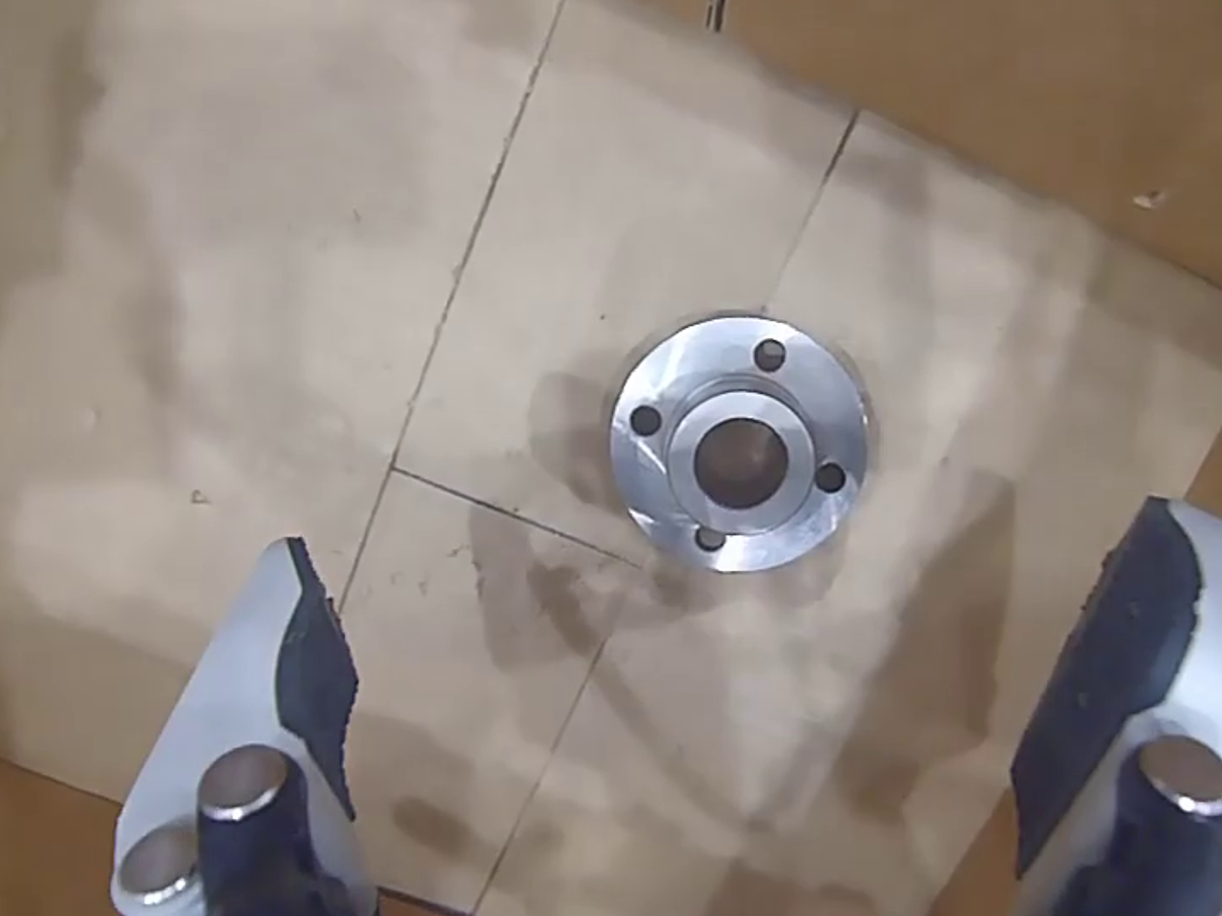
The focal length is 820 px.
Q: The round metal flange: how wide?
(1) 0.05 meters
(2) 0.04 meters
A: 1
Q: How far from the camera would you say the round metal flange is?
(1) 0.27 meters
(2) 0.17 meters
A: 2
